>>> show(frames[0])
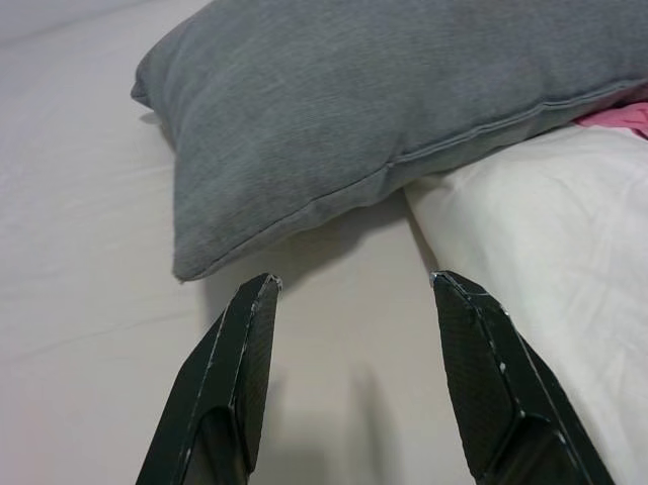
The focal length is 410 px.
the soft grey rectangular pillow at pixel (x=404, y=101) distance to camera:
20.5 centimetres
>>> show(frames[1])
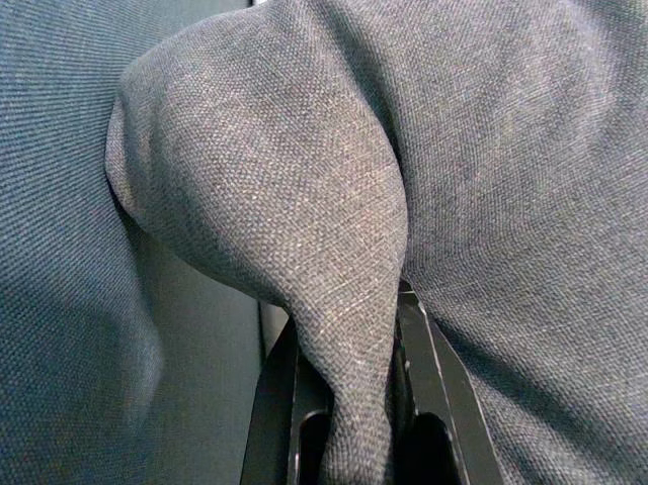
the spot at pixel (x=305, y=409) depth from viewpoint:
6.3 centimetres
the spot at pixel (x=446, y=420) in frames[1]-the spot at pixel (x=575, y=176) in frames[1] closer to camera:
the spot at pixel (x=446, y=420) in frames[1]
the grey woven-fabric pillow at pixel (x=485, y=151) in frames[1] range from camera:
9.6 centimetres
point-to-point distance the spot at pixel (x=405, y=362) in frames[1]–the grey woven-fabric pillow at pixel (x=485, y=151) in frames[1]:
5.5 centimetres
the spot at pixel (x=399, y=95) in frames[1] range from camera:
9.4 centimetres
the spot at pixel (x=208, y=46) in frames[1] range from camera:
10.3 centimetres
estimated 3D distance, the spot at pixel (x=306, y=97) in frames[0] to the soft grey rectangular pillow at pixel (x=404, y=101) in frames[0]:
4.9 centimetres
